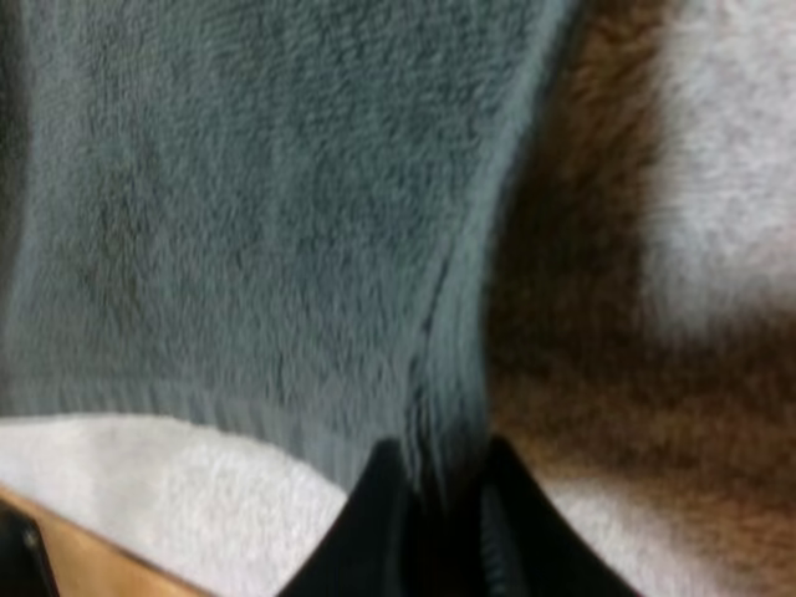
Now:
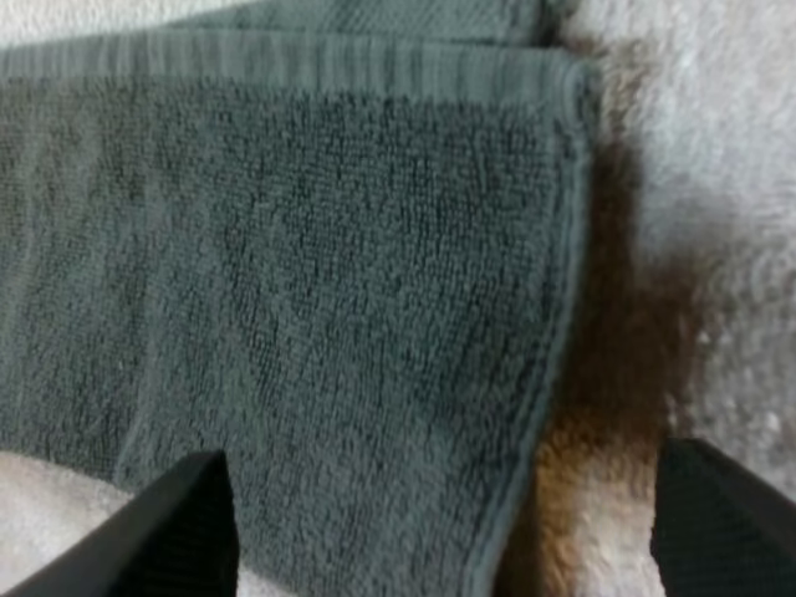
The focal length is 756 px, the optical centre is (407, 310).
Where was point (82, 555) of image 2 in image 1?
on the gripper
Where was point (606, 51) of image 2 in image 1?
out of view
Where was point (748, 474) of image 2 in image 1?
on the gripper
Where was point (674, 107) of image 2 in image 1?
out of view
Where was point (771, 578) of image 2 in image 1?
on the gripper
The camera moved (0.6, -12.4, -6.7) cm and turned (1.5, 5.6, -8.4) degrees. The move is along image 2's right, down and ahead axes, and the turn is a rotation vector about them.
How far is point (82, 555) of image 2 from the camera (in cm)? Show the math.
Same point in image 1: it moves with the camera, so can't triangulate
Estimated depth ≈ 7.8 cm
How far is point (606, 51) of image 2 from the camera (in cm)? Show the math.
Same point in image 1: out of view, so can't triangulate
Estimated depth ≈ 14.3 cm
